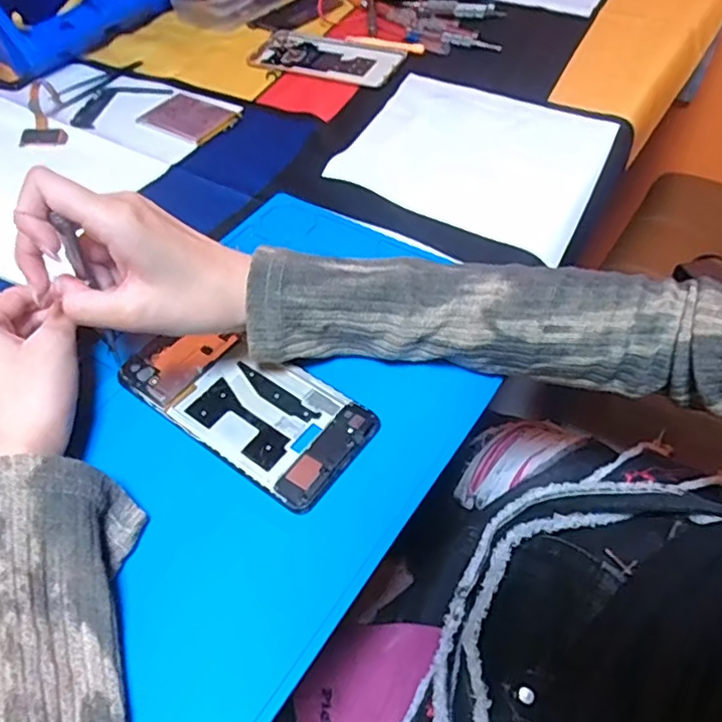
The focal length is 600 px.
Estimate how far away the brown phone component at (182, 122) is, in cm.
55.7
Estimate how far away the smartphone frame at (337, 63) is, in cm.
63.2
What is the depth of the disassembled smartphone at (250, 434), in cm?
34.9
